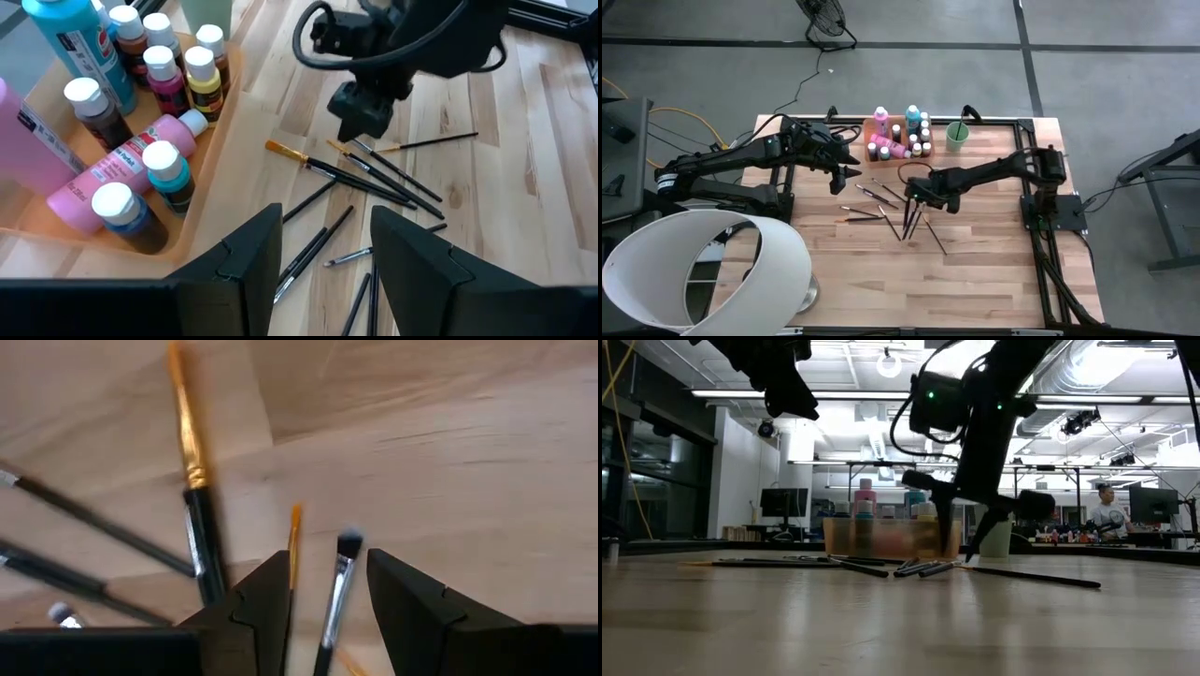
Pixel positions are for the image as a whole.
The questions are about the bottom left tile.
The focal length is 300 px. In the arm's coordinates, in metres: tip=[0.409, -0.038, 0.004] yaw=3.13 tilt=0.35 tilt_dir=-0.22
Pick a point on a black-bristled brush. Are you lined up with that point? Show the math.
Black-bristled brush: pixel (338, 584)
Going straight down, the gripper lands at: (340, 549)
Error right in the image: about 0.000 m
Error up in the image: about -0.016 m
Image right, in the arm's axes = (cos(yaw), sin(yaw)) = (cos(3.13), sin(3.13)) = (-1.000, 0.012)
Image up, in the arm's axes = (-sin(yaw), cos(yaw)) = (-0.012, -1.000)
Move = error right * image right + error up * image up = 0.000 * (-1.000, 0.012) + (-0.016) * (-0.012, -1.000) = (0.000, 0.016) m
Goal = tip + move = (0.409, -0.038) + (0.000, 0.016) = (0.409, -0.022) m
Distance to move = sqrt(0.000^2 + 0.016^2) = 0.016 m
Lined up (within 0.02 m)? 0.016 < 0.02, so yes
